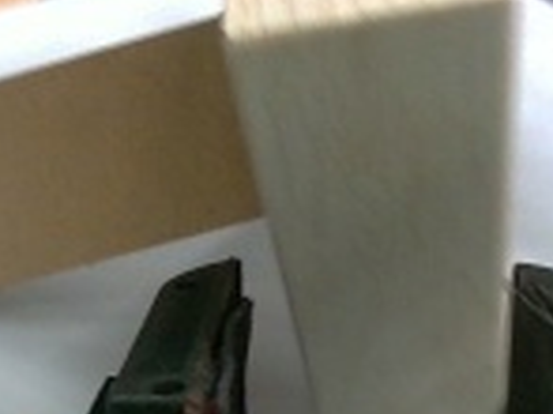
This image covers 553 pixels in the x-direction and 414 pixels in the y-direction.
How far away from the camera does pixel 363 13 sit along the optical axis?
58 millimetres

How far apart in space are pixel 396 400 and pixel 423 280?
0.016 metres

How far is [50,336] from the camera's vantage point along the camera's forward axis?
10.42 inches

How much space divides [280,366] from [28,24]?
0.745 feet

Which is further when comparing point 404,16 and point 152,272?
point 152,272

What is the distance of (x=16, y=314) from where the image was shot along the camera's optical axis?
269mm

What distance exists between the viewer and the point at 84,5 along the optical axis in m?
0.431

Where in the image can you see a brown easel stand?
(39,182)

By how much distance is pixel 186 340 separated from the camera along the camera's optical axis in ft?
0.282

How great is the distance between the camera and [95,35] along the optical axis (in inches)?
16.16

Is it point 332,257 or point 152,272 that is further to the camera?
point 152,272

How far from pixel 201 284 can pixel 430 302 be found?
0.126 ft

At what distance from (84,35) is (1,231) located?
0.657 feet

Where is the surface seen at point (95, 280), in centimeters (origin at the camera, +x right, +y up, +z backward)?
(-6.3, -2.6, -28.7)

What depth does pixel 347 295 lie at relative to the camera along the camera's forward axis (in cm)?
7.2

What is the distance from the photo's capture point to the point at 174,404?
0.242ft

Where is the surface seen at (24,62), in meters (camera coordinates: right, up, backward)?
(-0.113, 0.064, -0.381)
